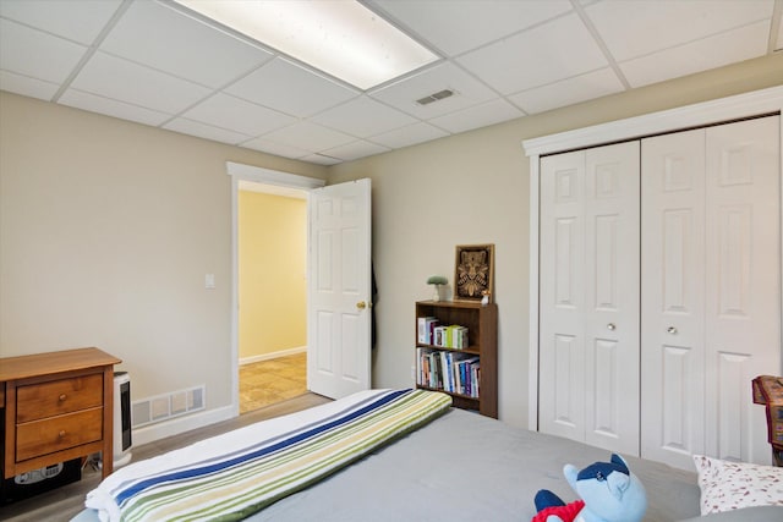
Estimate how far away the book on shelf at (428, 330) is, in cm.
323.9
